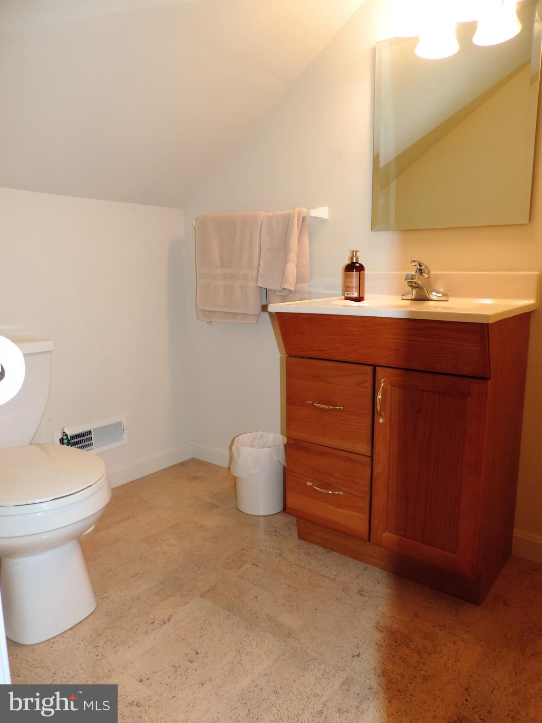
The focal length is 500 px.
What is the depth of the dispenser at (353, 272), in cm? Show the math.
Edge pixels: (353, 250), (353, 301)
Actual span ≈ 17.1 cm
Apparent span = 301 - 250 = 51 px
Distance from the camera = focal length · actual span / apparent span = 500 · 17.1 / 51 = 167.6 cm
